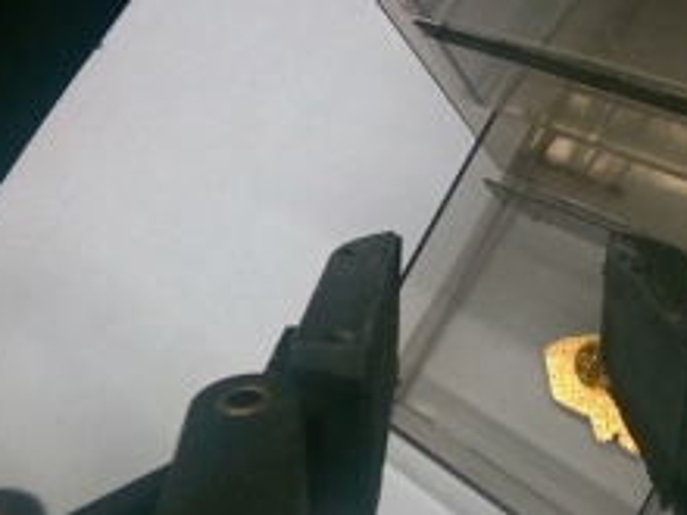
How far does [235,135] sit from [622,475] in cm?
18.1

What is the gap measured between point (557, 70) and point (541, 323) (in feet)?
0.247

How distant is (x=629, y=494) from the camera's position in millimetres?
148

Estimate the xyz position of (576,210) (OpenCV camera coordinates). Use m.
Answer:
(0.063, -0.013, 0.177)

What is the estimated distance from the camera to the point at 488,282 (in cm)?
18.5

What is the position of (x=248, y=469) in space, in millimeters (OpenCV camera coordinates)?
(-9, 20, 66)

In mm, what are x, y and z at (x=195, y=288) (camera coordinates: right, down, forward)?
(-50, 11, 246)

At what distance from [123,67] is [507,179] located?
203 millimetres

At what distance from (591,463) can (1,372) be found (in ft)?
0.750

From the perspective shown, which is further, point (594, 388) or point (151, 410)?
point (151, 410)

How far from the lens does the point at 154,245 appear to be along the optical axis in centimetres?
26.4

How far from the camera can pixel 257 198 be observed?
24.5 cm

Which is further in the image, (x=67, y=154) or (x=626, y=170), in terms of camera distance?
(x=67, y=154)

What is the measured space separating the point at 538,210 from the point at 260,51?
142 mm

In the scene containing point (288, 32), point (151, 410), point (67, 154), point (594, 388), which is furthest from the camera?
point (67, 154)

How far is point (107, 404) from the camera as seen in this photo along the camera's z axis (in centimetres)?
24.8

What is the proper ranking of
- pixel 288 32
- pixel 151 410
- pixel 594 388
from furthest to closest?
pixel 288 32, pixel 151 410, pixel 594 388

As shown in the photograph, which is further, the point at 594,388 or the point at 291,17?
the point at 291,17

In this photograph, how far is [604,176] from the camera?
0.176 metres

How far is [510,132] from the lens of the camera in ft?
0.585

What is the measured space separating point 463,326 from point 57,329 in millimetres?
167

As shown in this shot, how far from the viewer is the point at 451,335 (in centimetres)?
18.6

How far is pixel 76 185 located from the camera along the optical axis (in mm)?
303
